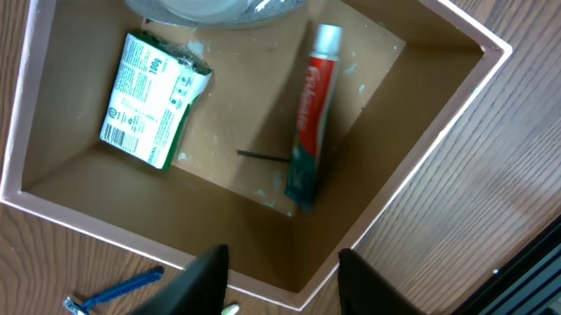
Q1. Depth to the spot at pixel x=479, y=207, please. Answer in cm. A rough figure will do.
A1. Around 28cm.

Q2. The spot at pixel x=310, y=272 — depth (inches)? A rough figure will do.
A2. I'd estimate 8in.

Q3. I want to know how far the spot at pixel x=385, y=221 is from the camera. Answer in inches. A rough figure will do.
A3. The camera is 11in from the spot at pixel x=385, y=221.

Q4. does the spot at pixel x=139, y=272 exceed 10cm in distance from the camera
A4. yes

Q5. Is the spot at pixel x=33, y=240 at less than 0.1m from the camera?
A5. no

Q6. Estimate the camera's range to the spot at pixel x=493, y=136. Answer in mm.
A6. 247mm from the camera.

